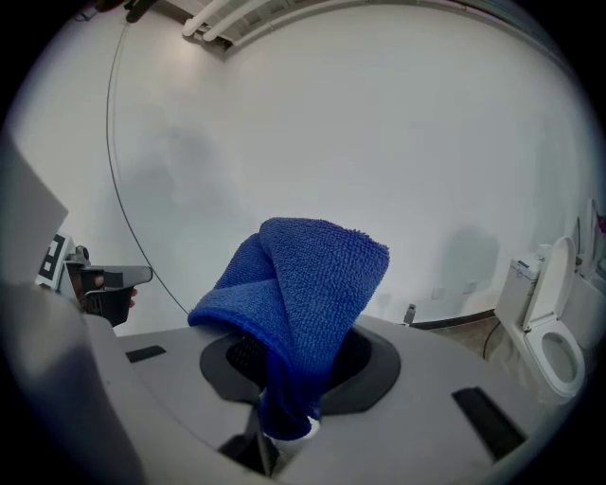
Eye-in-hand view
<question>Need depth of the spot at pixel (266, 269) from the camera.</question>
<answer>104 mm.</answer>
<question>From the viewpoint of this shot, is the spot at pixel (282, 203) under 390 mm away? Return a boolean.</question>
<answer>False</answer>
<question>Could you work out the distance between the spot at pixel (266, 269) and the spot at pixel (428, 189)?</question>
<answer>878 mm.</answer>
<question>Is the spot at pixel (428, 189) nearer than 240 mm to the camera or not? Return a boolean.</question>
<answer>False</answer>
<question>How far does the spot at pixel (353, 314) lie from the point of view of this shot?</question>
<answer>64 mm.</answer>
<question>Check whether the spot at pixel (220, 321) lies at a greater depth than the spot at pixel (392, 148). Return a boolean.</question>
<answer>False</answer>
